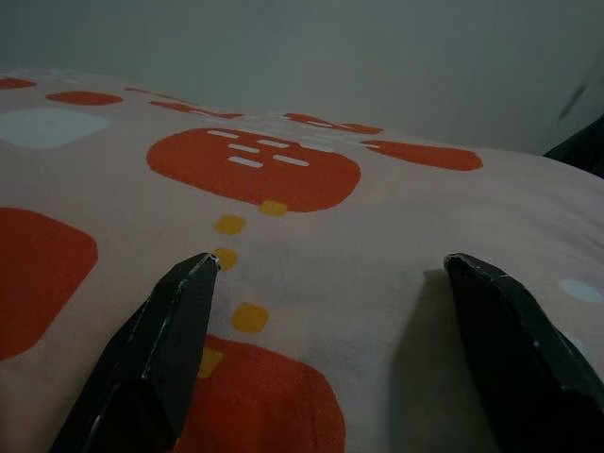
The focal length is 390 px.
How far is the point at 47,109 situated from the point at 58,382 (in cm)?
17.8

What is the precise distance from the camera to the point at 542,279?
120 mm

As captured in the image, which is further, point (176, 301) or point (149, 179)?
point (149, 179)

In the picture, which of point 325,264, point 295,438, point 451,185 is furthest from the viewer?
point 451,185

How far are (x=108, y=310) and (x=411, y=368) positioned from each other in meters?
0.079

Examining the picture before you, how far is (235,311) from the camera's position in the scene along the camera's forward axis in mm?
107

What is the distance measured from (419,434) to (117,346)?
0.065 meters

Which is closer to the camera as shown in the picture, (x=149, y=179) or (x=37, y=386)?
(x=37, y=386)

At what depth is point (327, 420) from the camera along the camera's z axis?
84 millimetres

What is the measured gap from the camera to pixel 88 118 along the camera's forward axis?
20.1 centimetres

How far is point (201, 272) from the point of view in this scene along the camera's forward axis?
0.097 metres

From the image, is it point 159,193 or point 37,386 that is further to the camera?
point 159,193

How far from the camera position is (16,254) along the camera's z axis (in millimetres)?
111

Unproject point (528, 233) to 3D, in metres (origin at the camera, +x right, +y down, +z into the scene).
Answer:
(0.082, 0.003, 0.142)

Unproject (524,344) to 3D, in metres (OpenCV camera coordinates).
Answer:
(0.042, 0.023, 0.073)

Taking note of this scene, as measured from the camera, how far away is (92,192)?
0.141 m

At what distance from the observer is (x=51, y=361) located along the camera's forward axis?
88 millimetres

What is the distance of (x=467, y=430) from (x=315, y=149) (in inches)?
5.35

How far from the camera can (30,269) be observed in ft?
0.350

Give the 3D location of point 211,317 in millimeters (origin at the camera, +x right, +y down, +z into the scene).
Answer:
(-25, 25, 105)

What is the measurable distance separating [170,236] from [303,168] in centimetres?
6.7

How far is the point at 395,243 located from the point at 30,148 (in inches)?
6.12

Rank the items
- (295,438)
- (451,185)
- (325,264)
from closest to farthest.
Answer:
(295,438), (325,264), (451,185)
